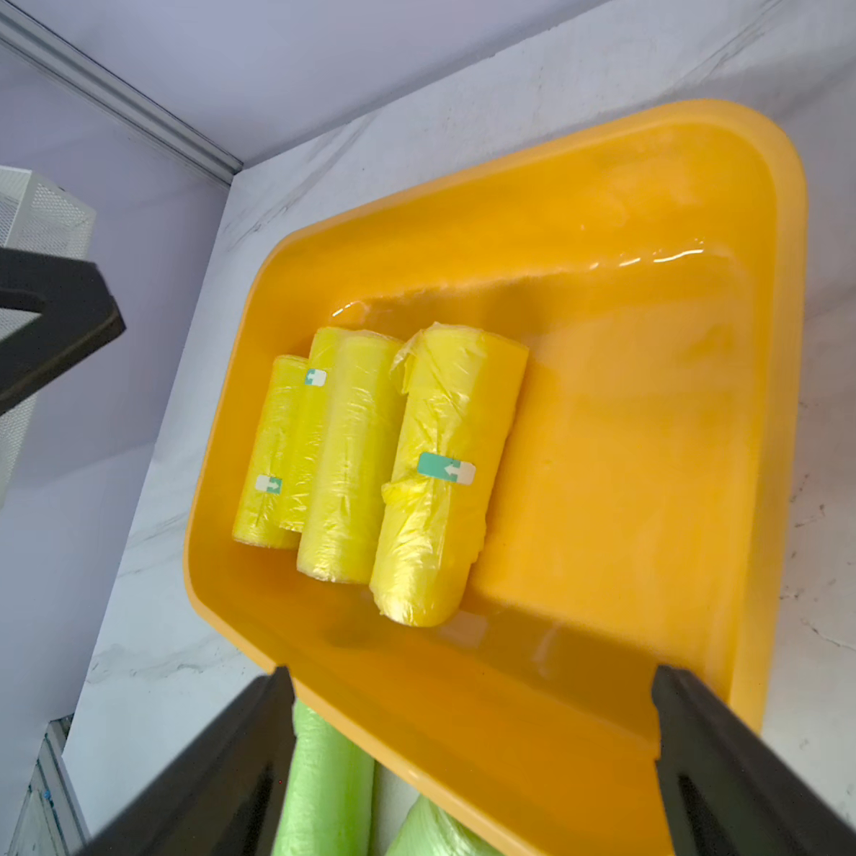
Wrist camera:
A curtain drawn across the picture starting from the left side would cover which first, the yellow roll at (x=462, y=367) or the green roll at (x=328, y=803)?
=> the green roll
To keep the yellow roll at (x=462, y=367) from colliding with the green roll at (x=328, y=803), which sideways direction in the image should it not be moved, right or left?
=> left
